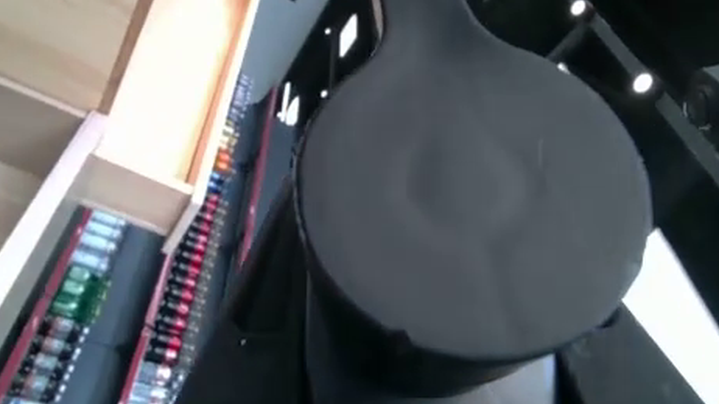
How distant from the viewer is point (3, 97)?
67.9 centimetres

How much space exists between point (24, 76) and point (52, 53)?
0.06 meters

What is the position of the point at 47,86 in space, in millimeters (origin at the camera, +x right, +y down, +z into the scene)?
(-433, -161, 688)

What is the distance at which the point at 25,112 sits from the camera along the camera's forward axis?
0.70 meters

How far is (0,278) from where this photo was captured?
488 millimetres

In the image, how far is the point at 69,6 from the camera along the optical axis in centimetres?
62.0

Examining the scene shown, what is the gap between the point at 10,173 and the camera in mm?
745

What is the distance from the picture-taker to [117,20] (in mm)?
635

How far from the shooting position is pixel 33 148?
2.407ft

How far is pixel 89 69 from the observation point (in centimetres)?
67.5

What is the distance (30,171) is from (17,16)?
0.24 meters

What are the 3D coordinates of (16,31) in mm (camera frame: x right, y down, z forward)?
(-442, -219, 636)

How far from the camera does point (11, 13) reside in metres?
0.62

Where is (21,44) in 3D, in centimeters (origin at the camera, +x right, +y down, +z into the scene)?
(-44.3, -20.7, 64.8)
